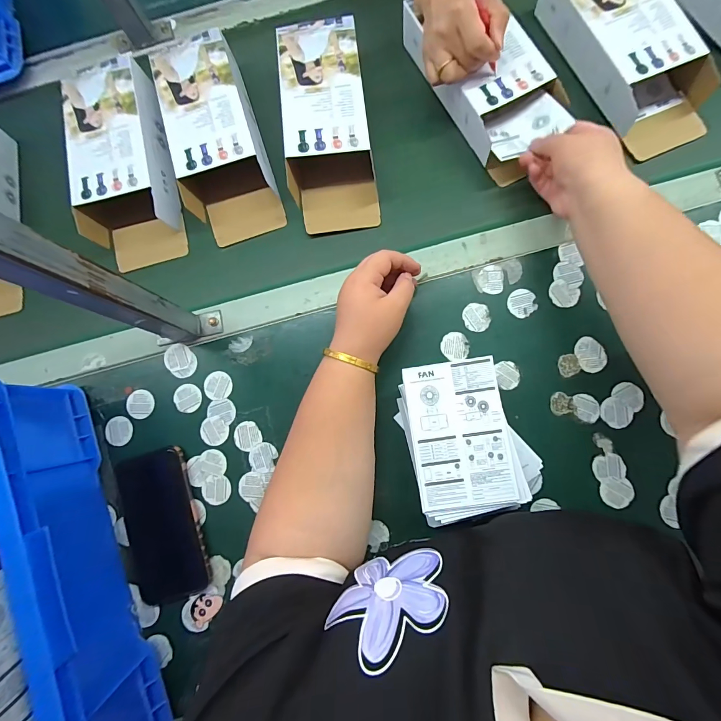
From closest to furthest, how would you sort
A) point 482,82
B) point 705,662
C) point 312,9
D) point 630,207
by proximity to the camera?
point 705,662
point 630,207
point 482,82
point 312,9

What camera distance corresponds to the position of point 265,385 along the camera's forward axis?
410 millimetres

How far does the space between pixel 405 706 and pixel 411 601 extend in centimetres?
5.8

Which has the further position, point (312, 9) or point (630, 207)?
point (312, 9)

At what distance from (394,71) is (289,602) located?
2.006 ft

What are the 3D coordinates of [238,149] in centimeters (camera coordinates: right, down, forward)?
(-14.0, -24.3, 39.8)

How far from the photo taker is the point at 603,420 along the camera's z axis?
376mm

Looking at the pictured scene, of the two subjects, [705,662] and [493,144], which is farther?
[493,144]

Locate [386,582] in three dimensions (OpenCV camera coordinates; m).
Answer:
(0.020, 0.167, 0.260)

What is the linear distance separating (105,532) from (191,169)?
41.4cm

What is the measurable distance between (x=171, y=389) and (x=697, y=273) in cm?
51.0

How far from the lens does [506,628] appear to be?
219 millimetres

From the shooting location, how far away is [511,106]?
411 millimetres

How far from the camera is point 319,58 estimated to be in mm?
409

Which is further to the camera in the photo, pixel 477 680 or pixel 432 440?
pixel 432 440

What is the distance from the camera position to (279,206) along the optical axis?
1.433ft

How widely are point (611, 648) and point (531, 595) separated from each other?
1.92 inches

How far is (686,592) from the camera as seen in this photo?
202mm

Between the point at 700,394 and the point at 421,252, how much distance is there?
0.286m

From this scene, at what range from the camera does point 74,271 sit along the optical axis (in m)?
0.253

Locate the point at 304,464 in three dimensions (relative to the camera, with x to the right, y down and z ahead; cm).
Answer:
(-5.2, 9.7, 32.4)

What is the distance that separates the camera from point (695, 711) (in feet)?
0.505

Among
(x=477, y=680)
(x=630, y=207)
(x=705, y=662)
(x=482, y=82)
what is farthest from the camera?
(x=482, y=82)
